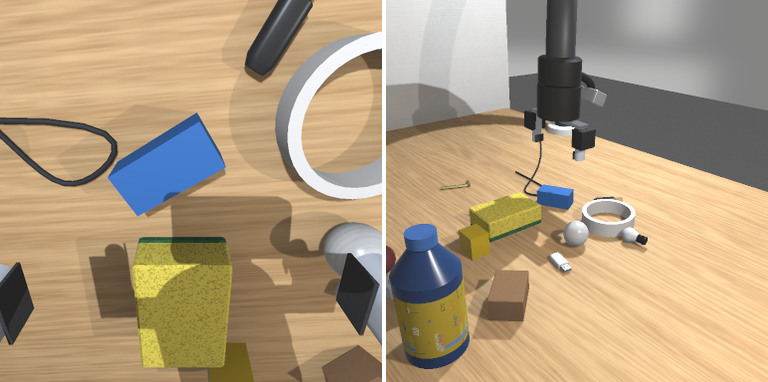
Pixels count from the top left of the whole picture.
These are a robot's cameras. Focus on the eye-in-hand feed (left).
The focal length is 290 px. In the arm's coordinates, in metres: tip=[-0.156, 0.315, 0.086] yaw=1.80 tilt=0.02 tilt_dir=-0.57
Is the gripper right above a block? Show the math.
Block: at (167, 165)
Going straight down, the gripper lands at: (183, 180)
Gap right in the picture: about -0.008 m
Gap up in the picture: about 0.009 m
Picture right, in the arm's axes = (cos(yaw), sin(yaw)) = (cos(1.80), sin(1.80)) = (-0.227, 0.974)
Picture up, in the arm's axes = (-sin(yaw), cos(yaw)) = (-0.974, -0.227)
Move = gap right * picture right + gap up * picture up = -0.008 * (-0.227, 0.974) + 0.009 * (-0.974, -0.227) = (-0.007, -0.010) m
Target = tip + move = (-0.156, 0.315) + (-0.007, -0.010) = (-0.163, 0.305) m
Distance to move = sqrt((-0.007)^2 + (-0.010)^2) = 0.012 m
Lined up (within 0.02 m)? 0.012 < 0.02, so yes
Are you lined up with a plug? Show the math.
Plug: at (276, 34)
Going straight down, the gripper lands at: (183, 180)
Gap right in the picture: about 0.050 m
Gap up in the picture: about 0.075 m
Picture right, in the arm's axes = (cos(yaw), sin(yaw)) = (cos(1.80), sin(1.80)) = (-0.227, 0.974)
Picture up, in the arm's axes = (-sin(yaw), cos(yaw)) = (-0.974, -0.227)
Move = gap right * picture right + gap up * picture up = 0.050 * (-0.227, 0.974) + 0.075 * (-0.974, -0.227) = (-0.084, 0.032) m
Target = tip + move = (-0.156, 0.315) + (-0.084, 0.032) = (-0.240, 0.347) m
Distance to move = sqrt((-0.084)^2 + 0.032^2) = 0.090 m
Lined up (within 0.02 m)? 0.090 >= 0.02, so no
